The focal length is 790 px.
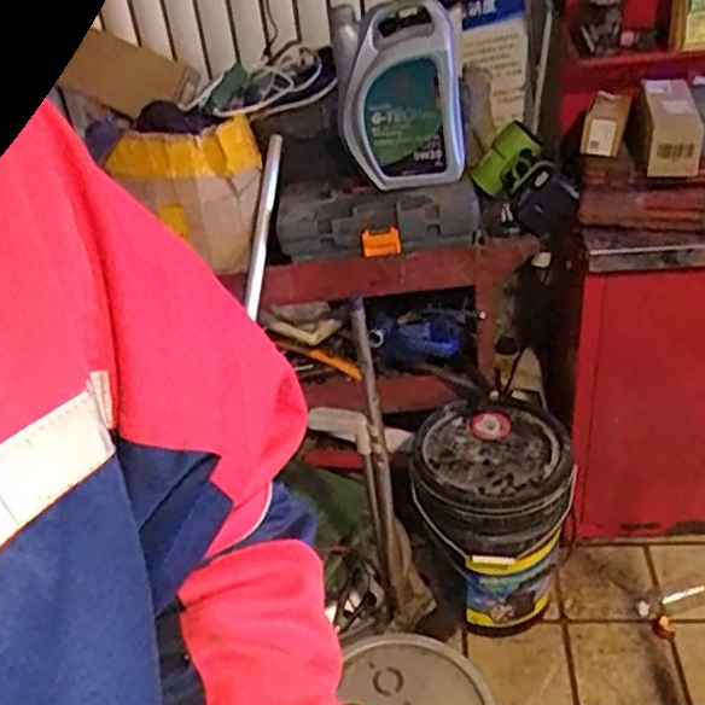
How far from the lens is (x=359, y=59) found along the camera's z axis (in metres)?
1.418

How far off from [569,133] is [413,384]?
25.68 inches

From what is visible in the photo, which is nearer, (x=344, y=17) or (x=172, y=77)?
(x=344, y=17)

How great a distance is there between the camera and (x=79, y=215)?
0.883 feet

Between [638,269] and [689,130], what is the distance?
259 mm

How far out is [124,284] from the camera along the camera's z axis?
0.899ft

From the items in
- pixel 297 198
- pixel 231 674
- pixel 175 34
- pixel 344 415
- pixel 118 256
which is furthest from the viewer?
pixel 175 34

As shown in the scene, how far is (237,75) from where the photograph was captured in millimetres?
1642

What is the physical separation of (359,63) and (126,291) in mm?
1254

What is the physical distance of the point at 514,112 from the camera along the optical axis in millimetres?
1982

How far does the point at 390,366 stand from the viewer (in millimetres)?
1791

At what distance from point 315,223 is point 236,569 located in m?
1.218

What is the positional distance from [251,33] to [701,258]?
1.057 meters

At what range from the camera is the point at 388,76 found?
1430 millimetres

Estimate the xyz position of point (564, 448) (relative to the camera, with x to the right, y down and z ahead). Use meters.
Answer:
(0.418, 0.189, 1.549)

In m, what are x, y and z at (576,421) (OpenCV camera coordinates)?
(0.519, 0.161, 1.822)

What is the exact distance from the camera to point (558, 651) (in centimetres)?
167.3

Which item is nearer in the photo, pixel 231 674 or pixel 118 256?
pixel 118 256

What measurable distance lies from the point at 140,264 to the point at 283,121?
1.382 meters

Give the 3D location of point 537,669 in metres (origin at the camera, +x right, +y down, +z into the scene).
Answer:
(0.391, 0.669, 1.647)

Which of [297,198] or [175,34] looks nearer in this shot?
[297,198]

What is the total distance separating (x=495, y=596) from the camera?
63.55 inches

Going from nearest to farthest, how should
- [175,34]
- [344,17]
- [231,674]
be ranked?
1. [231,674]
2. [344,17]
3. [175,34]
